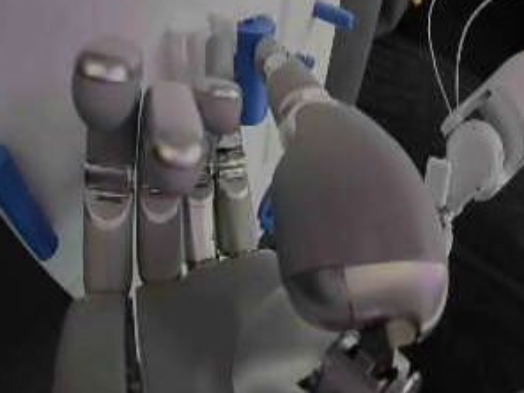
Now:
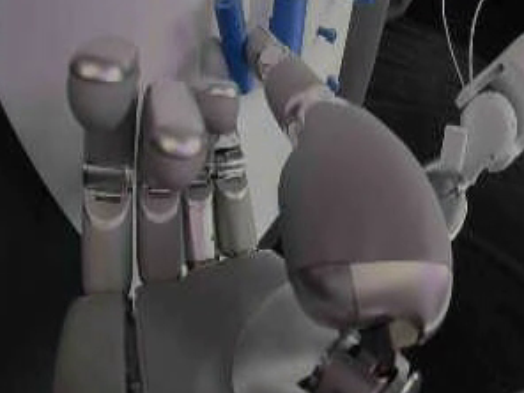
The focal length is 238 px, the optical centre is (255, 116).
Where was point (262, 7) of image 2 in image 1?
[229, 43]
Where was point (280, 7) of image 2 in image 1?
[244, 44]
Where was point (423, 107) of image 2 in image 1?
[412, 123]
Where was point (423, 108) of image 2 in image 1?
[412, 125]
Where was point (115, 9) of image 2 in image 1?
[67, 58]
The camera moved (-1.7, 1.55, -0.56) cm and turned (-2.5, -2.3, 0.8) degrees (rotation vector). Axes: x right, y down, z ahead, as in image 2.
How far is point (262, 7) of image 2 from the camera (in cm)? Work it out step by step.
Same point in image 1: (229, 43)
Lens distortion: too large to triangulate
Depth ≈ 17.1 cm
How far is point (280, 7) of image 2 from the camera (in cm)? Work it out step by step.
Same point in image 1: (244, 44)
Lens distortion: too large to triangulate
Depth ≈ 14.9 cm
